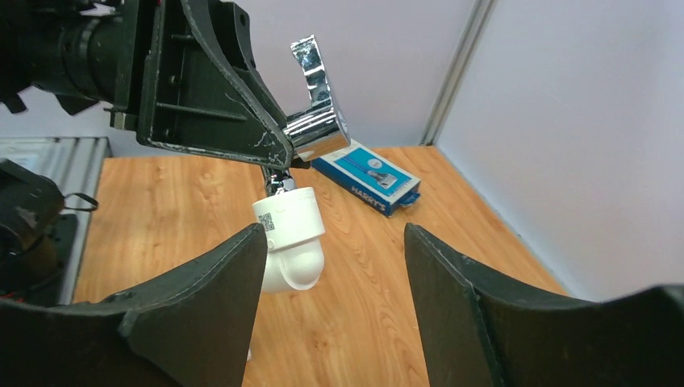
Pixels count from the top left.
Is the elbow at (290, 242) left or right of the gripper, and by how much?
0.8 inches left.
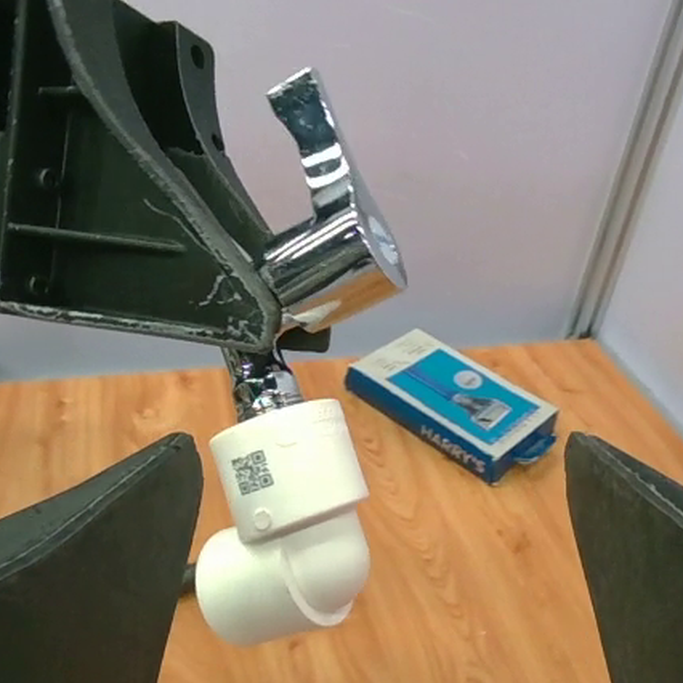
Is the white elbow fitting at (286, 521) left or right of the gripper, and by how much?
0.8 inches left.
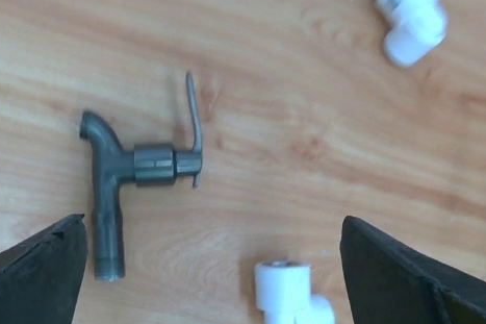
Is the grey faucet left or right of the gripper, and by how much?
Options: 2.3 inches left | 2.3 inches right
2.3 inches left
